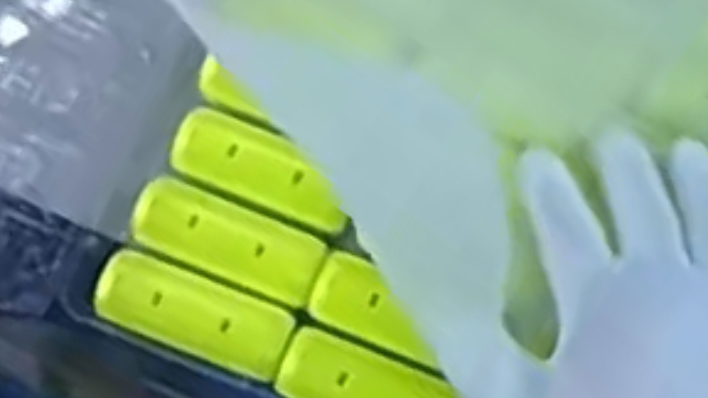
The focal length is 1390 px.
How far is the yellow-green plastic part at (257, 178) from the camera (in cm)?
56.3
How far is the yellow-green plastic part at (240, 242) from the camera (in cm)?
55.5
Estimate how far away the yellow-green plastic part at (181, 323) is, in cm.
54.5
